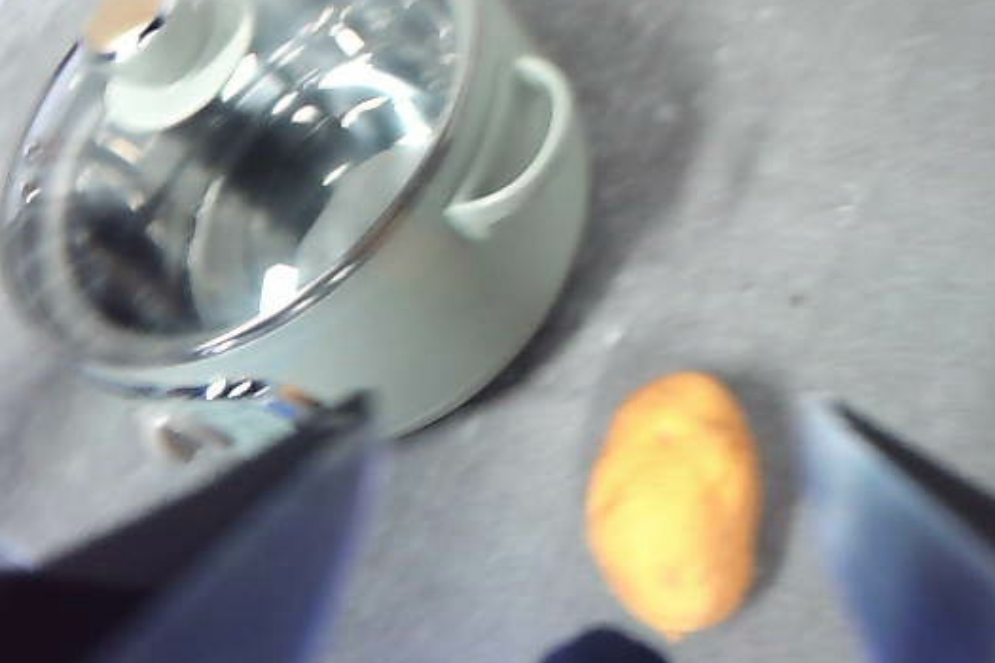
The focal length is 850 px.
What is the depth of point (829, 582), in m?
0.10
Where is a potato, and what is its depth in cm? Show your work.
Location: (675, 501)
Edges: (659, 632), (690, 370)
Apparent span = √((690 - 659)² + (632 - 370)²) = 264 px
Physical span ≈ 9.6 cm
Distance = focal length × physical span / apparent span = 850 × 9.6 / 264 = 30.9 cm
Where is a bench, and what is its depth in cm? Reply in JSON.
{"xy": [956, 78], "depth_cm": 40.2}
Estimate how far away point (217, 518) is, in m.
0.09
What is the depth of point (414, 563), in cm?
39.2
